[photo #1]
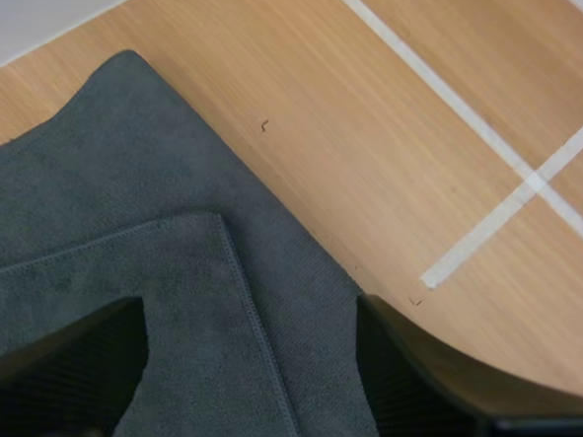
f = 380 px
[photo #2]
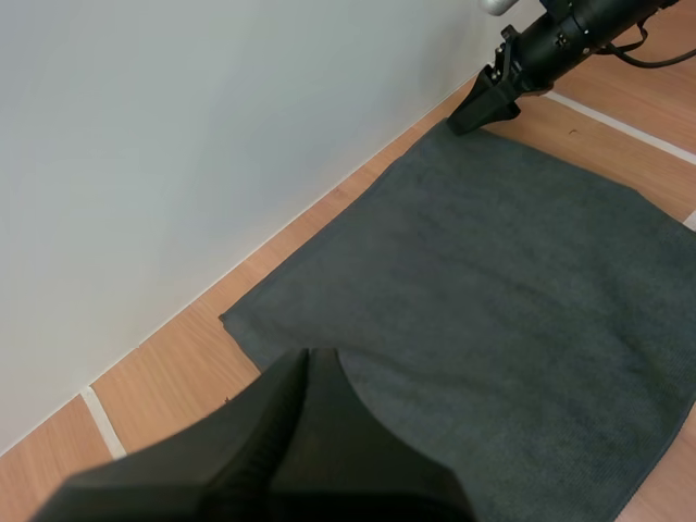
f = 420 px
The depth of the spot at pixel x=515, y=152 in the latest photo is 19 in.
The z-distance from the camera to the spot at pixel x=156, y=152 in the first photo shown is 10 in.
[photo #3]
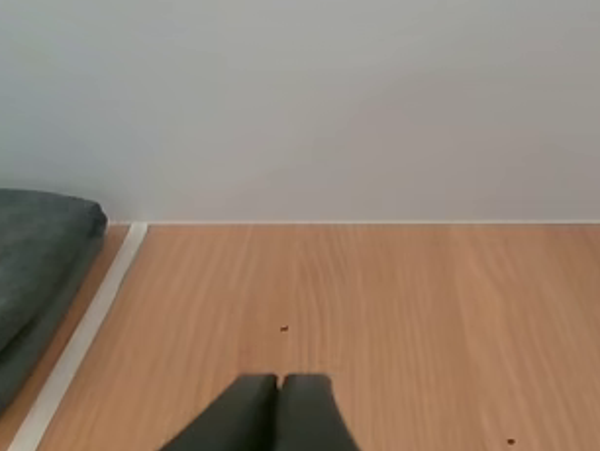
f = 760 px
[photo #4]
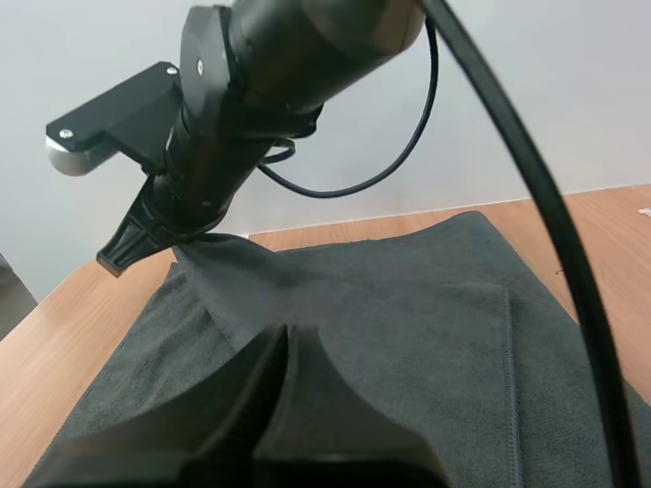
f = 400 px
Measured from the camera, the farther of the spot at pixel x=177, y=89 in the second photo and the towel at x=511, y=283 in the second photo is the towel at x=511, y=283 in the second photo.
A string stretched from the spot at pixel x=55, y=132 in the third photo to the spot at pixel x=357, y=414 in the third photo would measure 11 in.
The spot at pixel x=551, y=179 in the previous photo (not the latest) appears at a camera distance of 19 in.
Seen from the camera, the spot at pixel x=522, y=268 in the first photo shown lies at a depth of 10 in.
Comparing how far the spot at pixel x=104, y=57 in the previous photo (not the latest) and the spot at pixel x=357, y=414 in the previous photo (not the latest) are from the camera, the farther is the spot at pixel x=104, y=57 in the previous photo (not the latest).
